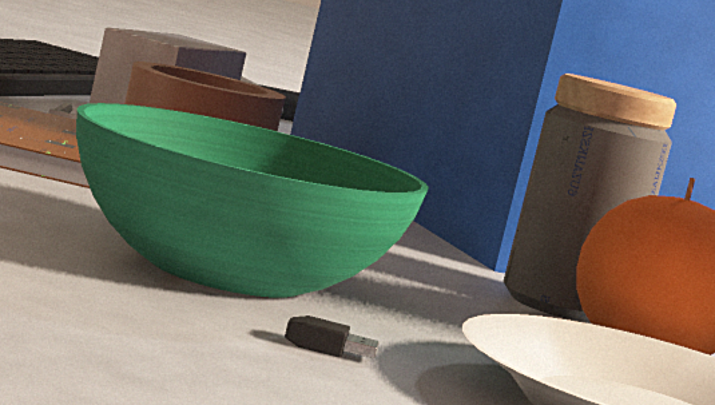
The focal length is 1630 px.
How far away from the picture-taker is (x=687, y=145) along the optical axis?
0.890m

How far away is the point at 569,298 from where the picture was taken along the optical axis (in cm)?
77.7

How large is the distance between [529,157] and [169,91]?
0.248 m

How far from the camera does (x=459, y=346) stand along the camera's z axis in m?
0.668

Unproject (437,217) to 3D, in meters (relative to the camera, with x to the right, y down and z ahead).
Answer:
(0.046, 0.009, 0.947)

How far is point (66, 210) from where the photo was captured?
29.82 inches

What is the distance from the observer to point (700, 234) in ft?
2.302

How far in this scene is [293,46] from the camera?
94.34 inches

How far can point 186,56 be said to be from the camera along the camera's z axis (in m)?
1.092

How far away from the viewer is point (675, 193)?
894 millimetres

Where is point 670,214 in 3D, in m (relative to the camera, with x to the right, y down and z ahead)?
(0.135, 0.005, 0.708)

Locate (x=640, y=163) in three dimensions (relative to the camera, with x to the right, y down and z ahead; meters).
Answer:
(0.133, -0.018, 0.771)

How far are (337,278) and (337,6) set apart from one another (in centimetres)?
52.5

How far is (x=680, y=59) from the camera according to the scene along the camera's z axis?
2.879ft
